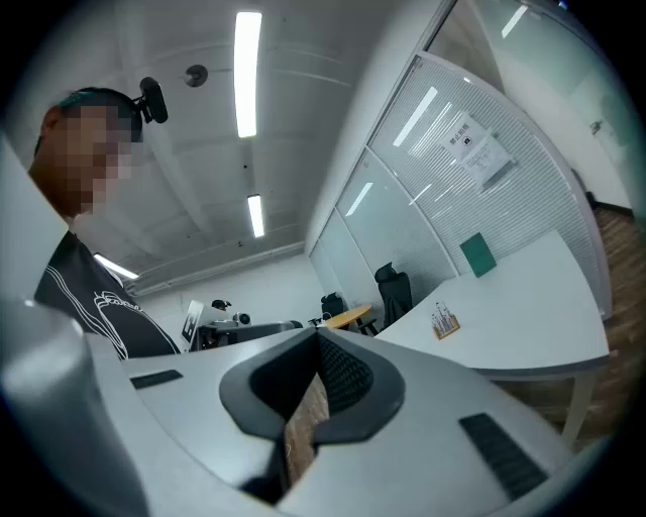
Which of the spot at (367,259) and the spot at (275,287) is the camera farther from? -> I'd go with the spot at (275,287).
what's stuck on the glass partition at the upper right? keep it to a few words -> white paper sheets
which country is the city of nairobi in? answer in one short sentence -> nairobi is in kenya.
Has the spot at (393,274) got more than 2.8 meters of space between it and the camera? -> No.
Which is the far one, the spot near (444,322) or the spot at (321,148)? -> The more distant is the spot at (321,148).
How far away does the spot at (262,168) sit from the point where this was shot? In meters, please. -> Somewhere near 2.73 meters.
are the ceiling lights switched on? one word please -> yes
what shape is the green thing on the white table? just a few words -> flat and rectangular
